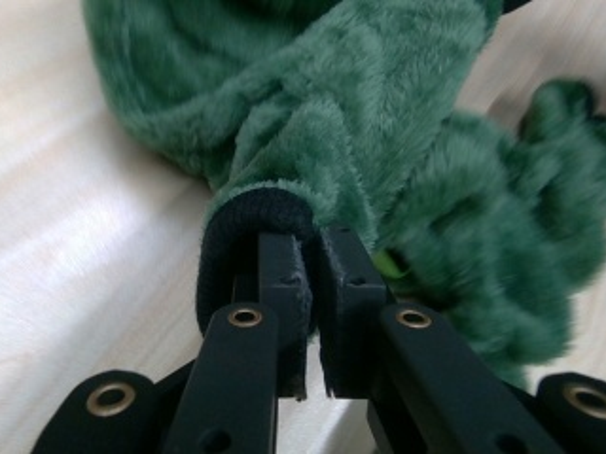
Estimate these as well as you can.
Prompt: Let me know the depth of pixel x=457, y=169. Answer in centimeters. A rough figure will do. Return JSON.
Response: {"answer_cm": 14}

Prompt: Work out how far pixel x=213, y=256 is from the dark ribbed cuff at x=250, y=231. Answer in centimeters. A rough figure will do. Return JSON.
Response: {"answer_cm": 1}

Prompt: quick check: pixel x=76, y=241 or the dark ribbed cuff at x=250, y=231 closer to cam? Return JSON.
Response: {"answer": "dark ribbed cuff at x=250, y=231"}

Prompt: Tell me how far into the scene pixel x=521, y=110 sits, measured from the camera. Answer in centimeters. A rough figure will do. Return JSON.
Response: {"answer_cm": 27}

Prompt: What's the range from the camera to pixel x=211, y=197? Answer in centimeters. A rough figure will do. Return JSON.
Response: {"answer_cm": 17}

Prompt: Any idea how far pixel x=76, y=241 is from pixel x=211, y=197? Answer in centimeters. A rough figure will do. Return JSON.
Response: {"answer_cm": 5}

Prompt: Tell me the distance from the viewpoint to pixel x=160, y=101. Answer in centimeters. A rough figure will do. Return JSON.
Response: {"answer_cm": 15}

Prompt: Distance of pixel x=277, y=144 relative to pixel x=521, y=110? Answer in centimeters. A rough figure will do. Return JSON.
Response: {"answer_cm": 22}

